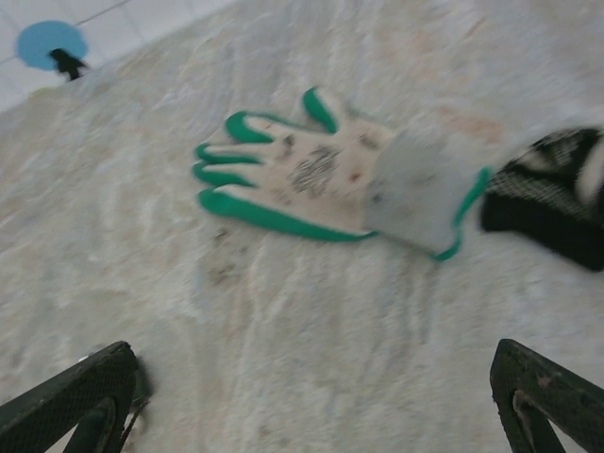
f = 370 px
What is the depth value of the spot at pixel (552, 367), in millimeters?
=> Depth: 75mm.
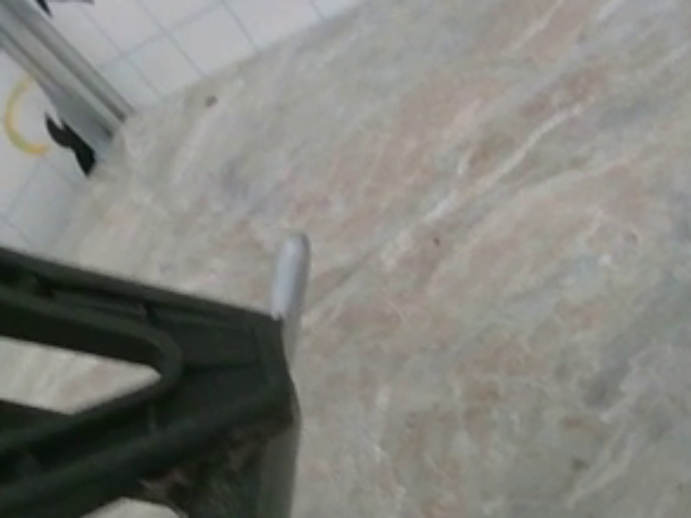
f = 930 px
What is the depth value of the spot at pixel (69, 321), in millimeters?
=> Depth: 109mm.
